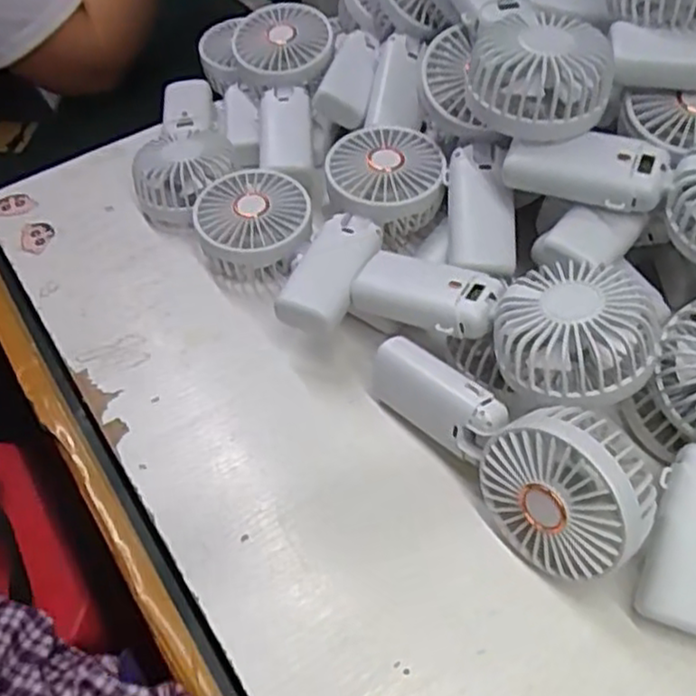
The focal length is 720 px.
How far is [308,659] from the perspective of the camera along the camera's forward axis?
1.239 feet

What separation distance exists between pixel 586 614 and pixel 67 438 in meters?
0.353

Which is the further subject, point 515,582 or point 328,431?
point 328,431

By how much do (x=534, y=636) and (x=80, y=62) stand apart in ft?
2.220

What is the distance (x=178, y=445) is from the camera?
46.7cm

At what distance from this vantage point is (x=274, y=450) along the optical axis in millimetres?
463

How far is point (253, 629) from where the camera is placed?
1.270 ft

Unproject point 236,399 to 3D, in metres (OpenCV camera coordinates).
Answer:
(-0.075, 0.035, 0.487)

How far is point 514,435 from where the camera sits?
373mm

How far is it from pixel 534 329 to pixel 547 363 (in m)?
0.022

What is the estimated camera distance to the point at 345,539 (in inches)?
16.60

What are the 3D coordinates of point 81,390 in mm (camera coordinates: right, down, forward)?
(-182, 29, 494)

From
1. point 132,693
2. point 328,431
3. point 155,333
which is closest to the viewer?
point 132,693

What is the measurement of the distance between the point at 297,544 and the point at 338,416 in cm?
9.2

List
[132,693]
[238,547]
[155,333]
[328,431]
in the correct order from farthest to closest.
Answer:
[155,333]
[328,431]
[238,547]
[132,693]

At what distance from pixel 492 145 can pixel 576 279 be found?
147mm

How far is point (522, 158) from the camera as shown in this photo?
45.0 cm

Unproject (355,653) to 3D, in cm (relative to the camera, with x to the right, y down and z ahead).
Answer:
(0.4, 16.0, 37.8)

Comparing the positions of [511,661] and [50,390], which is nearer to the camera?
[511,661]

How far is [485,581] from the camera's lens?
1.303ft

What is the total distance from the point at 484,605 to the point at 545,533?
0.054m

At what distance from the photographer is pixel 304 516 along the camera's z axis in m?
0.431

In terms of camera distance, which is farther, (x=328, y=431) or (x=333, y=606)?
(x=328, y=431)
